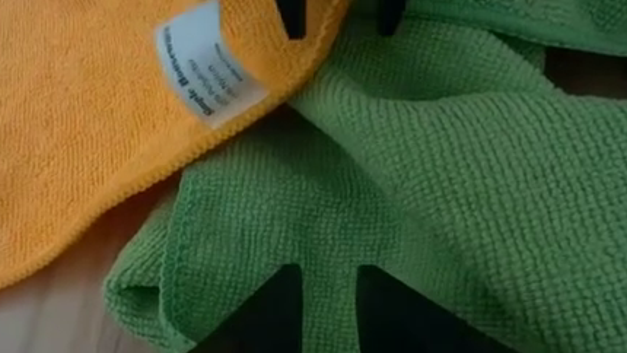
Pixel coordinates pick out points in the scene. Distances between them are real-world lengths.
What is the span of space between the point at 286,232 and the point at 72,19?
0.564 ft

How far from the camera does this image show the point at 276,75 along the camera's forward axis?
125 mm

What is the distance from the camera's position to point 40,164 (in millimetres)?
181

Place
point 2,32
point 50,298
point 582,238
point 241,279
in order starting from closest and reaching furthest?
point 582,238 → point 241,279 → point 50,298 → point 2,32

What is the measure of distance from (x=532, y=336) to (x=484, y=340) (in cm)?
3.0

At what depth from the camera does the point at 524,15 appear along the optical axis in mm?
126

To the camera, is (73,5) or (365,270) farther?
(73,5)

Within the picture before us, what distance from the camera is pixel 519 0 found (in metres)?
0.124

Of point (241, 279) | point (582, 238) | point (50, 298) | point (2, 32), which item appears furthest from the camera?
point (2, 32)

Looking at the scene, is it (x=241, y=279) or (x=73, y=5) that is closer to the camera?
(x=241, y=279)

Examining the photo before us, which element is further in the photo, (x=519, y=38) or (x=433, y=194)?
(x=519, y=38)

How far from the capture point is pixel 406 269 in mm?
117

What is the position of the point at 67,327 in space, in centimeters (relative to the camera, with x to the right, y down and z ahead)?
(-8.0, 4.9, 14.6)

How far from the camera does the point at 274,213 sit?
128mm

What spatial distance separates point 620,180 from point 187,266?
10.0 centimetres

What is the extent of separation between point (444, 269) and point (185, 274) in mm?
64

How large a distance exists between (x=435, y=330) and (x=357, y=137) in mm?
53

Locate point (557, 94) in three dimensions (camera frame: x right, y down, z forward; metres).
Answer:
(0.055, -0.019, 0.111)

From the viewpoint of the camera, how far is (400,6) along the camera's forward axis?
11.1 cm

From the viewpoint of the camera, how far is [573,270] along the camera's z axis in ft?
0.299

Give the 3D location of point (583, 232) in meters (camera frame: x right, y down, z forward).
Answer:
(0.053, 0.011, 0.094)

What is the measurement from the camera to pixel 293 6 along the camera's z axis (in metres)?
0.112

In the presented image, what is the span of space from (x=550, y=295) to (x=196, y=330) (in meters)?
0.078
